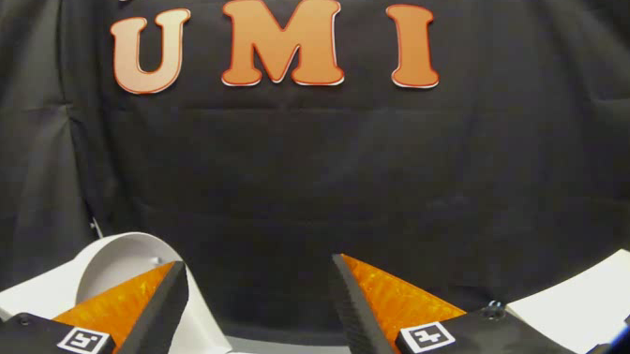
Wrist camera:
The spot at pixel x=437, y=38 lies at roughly 92.8 cm from the camera.
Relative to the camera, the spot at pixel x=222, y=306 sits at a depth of 121.1 cm.
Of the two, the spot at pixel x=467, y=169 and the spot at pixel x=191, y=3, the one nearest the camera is the spot at pixel x=191, y=3.
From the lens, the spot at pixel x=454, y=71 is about 95.7 cm away.
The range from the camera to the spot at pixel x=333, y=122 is 98.7 cm.
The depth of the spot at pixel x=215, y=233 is 109.8 cm.
